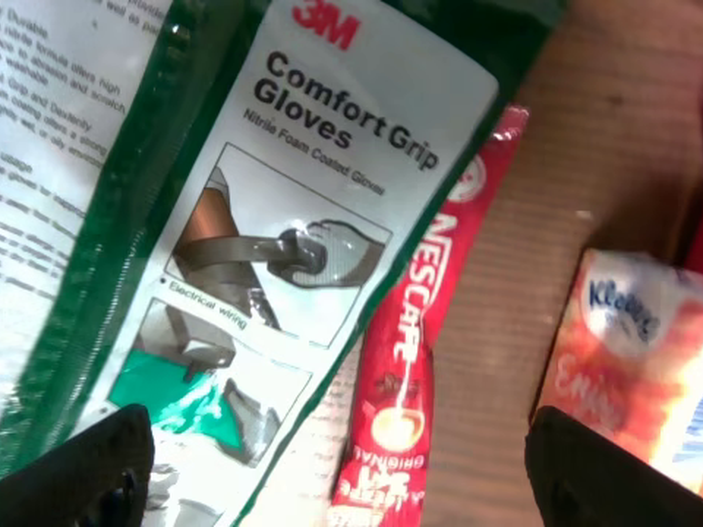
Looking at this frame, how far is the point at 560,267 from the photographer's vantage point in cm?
16.0

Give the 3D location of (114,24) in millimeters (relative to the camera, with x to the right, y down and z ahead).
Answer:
(-59, -60, 115)

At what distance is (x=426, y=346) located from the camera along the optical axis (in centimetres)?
14.8

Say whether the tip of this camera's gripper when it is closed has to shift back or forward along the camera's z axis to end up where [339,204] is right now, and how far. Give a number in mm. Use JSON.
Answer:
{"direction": "forward", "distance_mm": 31}

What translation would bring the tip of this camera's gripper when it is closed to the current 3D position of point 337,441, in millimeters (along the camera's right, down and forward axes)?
(-1, 30, 75)

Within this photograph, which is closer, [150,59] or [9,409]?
[150,59]

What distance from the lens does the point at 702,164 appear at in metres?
0.155

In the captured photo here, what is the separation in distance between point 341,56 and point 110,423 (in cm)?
9.5

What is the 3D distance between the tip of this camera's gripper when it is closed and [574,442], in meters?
0.044

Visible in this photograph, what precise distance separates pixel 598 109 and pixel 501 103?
39mm

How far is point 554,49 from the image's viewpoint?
13.7 centimetres

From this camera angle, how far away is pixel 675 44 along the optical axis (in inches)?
5.56

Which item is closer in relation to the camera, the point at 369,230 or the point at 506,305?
the point at 369,230

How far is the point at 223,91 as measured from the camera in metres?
0.116

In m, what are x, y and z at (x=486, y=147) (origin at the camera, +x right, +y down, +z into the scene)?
(0.037, -0.032, 0.131)

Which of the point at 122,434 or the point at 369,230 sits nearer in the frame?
the point at 122,434

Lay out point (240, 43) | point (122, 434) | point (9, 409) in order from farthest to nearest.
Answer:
point (9, 409) > point (240, 43) > point (122, 434)

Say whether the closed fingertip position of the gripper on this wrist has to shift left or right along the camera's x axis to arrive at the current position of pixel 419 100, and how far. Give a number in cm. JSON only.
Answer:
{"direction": "right", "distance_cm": 2.1}

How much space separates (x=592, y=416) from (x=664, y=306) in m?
0.040

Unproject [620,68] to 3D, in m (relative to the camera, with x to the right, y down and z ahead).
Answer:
(0.079, -0.058, 0.141)

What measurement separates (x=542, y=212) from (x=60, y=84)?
0.142 metres

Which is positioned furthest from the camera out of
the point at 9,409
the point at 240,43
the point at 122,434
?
the point at 9,409

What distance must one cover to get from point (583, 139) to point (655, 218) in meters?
0.039

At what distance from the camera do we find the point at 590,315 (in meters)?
0.151

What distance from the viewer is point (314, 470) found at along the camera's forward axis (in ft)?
0.565

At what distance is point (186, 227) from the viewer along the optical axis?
0.407 feet

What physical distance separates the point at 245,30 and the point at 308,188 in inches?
1.60
